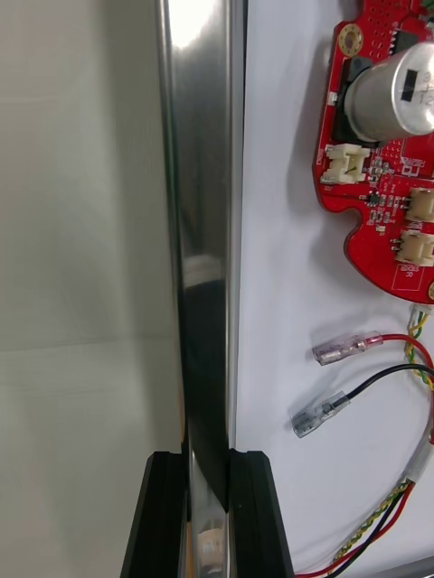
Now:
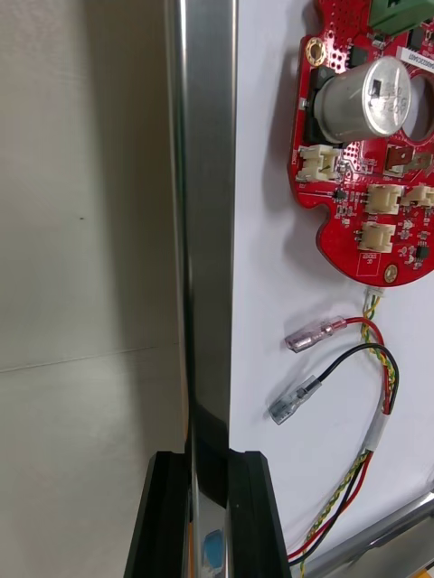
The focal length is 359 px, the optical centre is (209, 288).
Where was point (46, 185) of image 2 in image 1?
out of view
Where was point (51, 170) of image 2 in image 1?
out of view
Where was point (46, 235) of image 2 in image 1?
out of view
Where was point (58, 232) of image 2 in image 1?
out of view
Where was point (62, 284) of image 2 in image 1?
out of view
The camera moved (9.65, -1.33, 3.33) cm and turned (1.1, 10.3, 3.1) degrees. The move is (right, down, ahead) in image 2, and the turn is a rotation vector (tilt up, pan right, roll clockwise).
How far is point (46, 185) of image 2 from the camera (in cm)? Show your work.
Match in image 1: out of view, so can't triangulate
Depth ≈ 8.8 cm
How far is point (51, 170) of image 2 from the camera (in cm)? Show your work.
Match in image 1: out of view, so can't triangulate
Depth ≈ 8.7 cm
